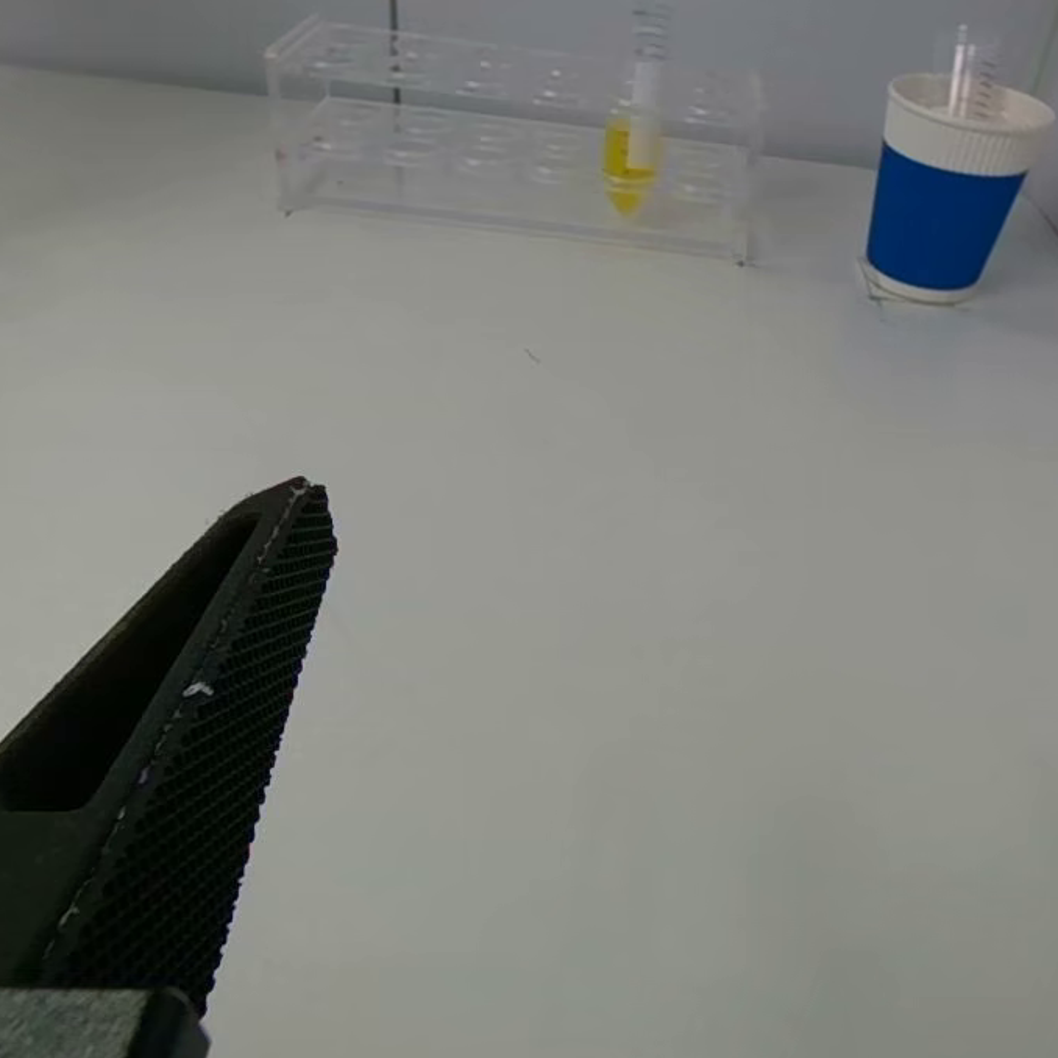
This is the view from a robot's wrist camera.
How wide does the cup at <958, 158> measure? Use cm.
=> 6.3 cm
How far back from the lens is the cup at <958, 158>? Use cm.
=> 45.5 cm
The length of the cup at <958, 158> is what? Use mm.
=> 90 mm
